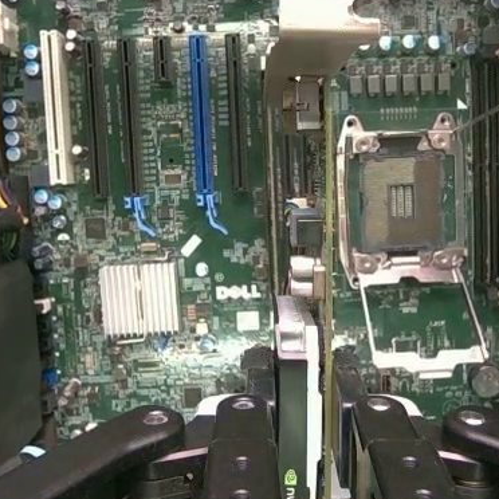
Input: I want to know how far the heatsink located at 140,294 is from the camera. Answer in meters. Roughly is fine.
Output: It's roughly 0.31 meters from the lens.
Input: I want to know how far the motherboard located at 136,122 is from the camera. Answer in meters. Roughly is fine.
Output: It's roughly 0.30 meters from the lens.
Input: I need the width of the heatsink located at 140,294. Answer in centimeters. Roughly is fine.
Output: It measures about 4 centimeters.
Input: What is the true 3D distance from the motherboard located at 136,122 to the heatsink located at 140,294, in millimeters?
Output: Close to 100 millimeters.
